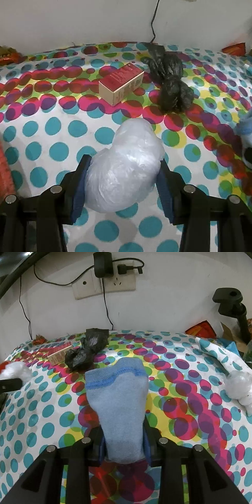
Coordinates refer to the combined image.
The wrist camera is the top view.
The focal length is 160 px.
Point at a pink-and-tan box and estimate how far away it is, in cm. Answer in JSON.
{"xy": [120, 83], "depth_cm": 20.1}
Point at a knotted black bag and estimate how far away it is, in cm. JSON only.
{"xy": [169, 82], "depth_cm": 20.2}
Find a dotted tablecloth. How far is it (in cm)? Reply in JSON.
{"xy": [40, 138], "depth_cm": 18.1}
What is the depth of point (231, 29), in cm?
28.9
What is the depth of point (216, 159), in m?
0.18
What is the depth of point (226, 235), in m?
0.04
